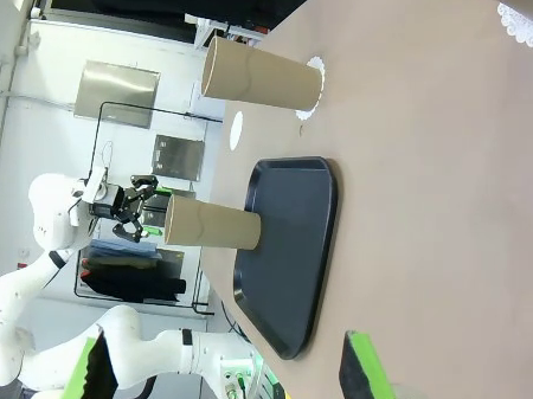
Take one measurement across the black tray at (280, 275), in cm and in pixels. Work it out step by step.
True size ~ 26.2 cm
Edge pixels: (267, 339), (300, 158)
Size in the image = sqrt((300 - 267)**2 + (339 - 158)**2) = 184 px
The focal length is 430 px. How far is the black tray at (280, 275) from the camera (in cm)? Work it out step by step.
Distance from the camera = focal length * true size / size in the image = 430 * 26.2 / 184 = 61.2 cm
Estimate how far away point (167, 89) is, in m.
4.288
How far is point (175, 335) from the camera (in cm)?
103.6
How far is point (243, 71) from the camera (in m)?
0.537
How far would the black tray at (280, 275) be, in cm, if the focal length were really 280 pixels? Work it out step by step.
Distance from the camera = focal length * true size / size in the image = 280 * 26.2 / 184 = 39.9 cm
